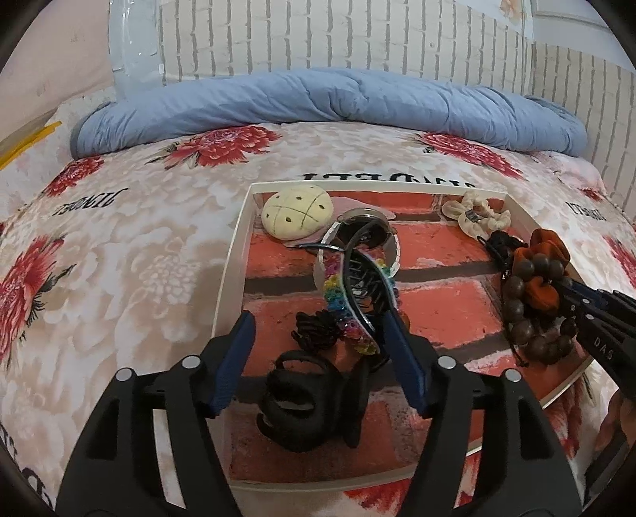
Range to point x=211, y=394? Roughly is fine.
about 6 cm
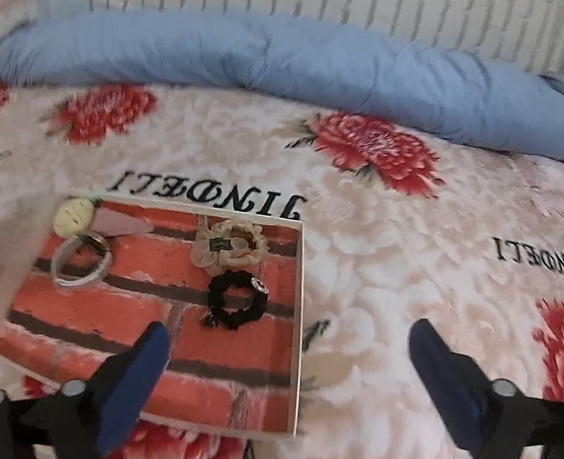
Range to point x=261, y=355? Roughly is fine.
about 28 cm
